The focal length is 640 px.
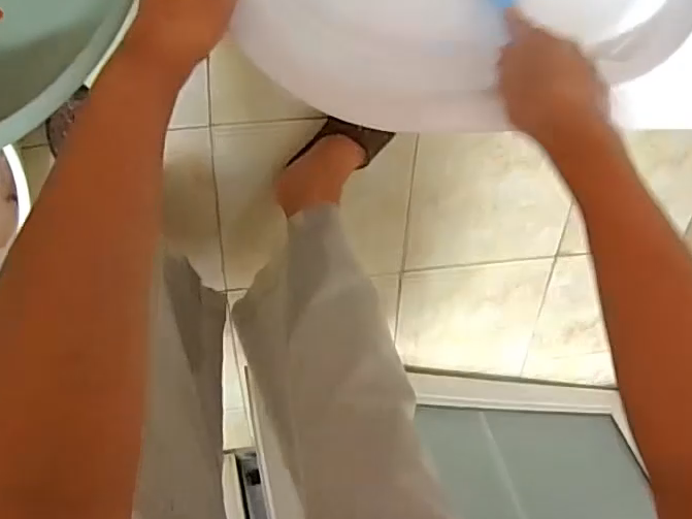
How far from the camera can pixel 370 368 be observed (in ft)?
2.110

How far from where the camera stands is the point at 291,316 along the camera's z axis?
0.735 m

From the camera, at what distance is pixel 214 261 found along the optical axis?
3.241ft

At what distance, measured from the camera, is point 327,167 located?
86.8cm

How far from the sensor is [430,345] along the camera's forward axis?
4.003 ft

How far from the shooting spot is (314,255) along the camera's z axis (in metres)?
0.782

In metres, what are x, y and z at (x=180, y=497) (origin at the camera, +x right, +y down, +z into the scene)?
(-0.152, 0.201, 0.512)

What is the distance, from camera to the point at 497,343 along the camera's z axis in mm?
1275

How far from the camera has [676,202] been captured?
3.715ft

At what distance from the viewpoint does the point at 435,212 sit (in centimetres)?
102.7
